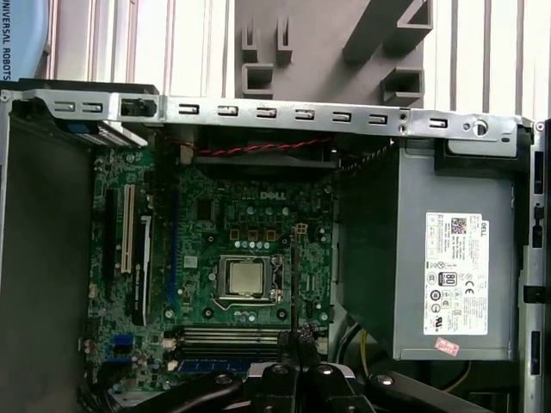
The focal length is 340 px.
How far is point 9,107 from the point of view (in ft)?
0.63

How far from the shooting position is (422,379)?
0.36 meters

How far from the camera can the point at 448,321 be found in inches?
8.47

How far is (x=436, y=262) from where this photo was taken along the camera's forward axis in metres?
0.22

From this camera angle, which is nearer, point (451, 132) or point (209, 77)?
point (451, 132)

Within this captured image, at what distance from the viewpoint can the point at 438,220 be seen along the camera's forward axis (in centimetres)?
21.7

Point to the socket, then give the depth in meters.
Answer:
(245,277), 0.343 meters

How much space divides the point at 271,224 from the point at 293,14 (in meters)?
0.23

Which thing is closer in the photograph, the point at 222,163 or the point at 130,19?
the point at 222,163

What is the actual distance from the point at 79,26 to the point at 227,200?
242mm

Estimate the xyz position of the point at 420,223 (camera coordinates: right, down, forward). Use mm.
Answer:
(92, 8, 216)

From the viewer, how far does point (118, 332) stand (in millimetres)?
337

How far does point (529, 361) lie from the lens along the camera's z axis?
20.8cm

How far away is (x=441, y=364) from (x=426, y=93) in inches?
11.28

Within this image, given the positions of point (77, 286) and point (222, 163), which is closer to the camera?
point (222, 163)

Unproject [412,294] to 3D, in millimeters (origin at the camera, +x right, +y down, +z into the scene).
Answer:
(87, 53, 214)

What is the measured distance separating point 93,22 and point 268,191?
257 millimetres

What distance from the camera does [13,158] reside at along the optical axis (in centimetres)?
21.4
